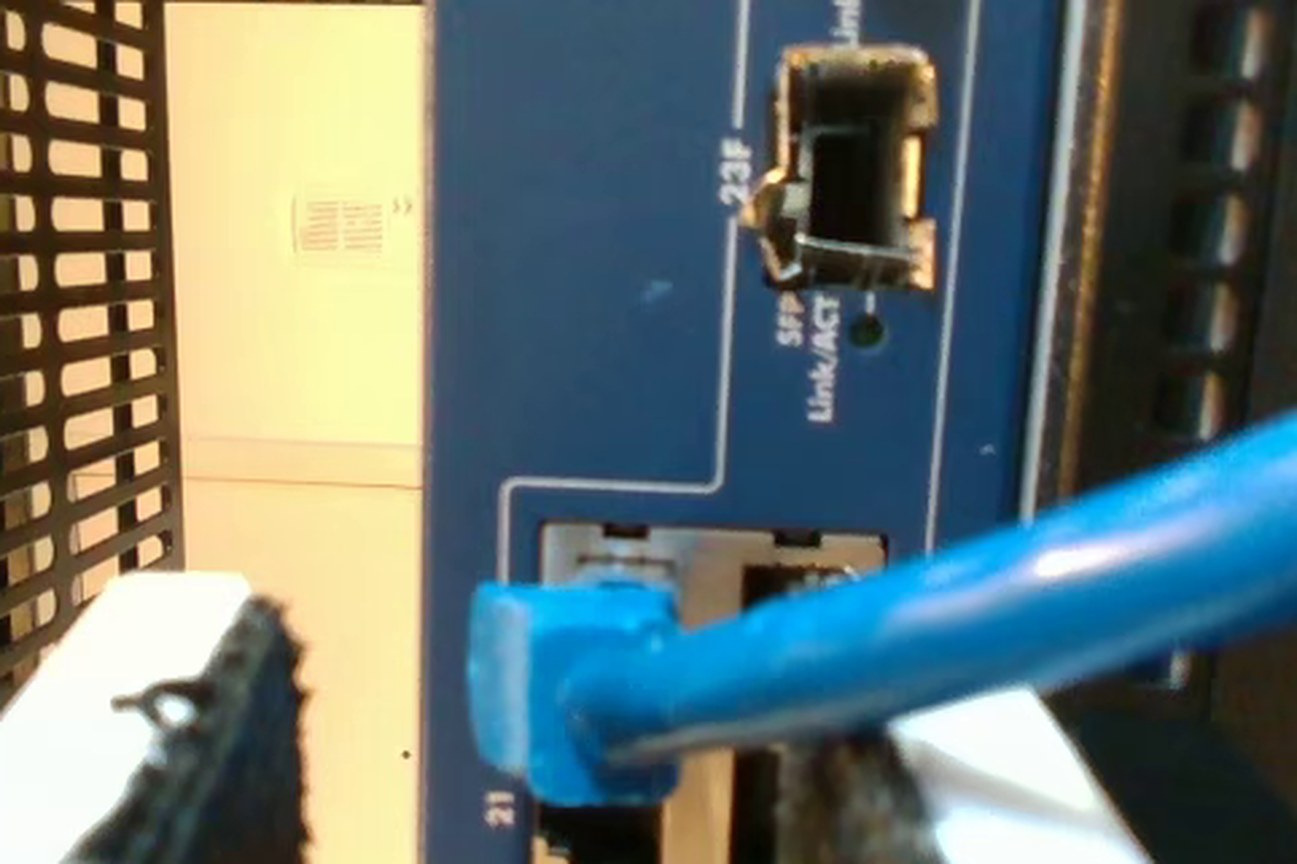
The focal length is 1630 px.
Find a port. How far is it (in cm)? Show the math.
Position in the image: (838, 211)
Opposite edges: (842, 47), (842, 283)
Size in the image = 283 - 47 = 236 px
Physical size ≈ 1.6 cm
Depth = focal length · physical size / size in the image = 1630 · 1.6 / 236 = 11.1 cm
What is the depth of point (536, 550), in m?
0.122
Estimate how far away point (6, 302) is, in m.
0.390
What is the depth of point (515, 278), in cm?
11.7
